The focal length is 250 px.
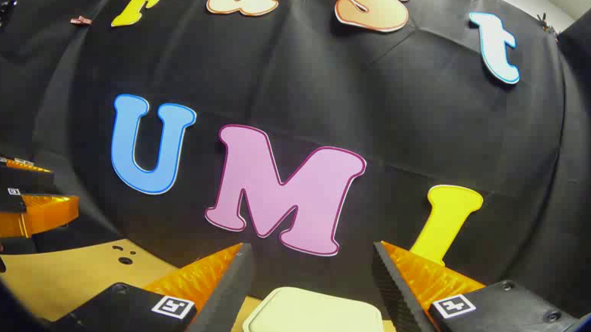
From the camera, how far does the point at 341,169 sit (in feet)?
1.677

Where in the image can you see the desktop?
(69,276)

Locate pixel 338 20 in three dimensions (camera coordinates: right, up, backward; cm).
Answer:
(10.4, 41.5, -50.4)

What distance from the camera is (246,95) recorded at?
0.549 metres

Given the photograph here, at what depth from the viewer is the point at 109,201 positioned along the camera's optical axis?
68.1cm

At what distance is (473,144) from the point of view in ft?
1.474

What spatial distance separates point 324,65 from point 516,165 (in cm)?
56.6

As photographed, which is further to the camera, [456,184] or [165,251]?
[165,251]

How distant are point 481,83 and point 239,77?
2.006 feet

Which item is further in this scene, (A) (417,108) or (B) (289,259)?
(B) (289,259)

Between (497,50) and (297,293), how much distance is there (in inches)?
32.42

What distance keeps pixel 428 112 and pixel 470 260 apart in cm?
46.2

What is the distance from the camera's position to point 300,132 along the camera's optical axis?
527 millimetres

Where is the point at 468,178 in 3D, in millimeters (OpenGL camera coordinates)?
(389, -42, -454)

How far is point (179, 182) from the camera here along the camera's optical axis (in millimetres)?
608

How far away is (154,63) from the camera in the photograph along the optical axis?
1.848 ft

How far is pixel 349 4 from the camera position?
1.627 ft
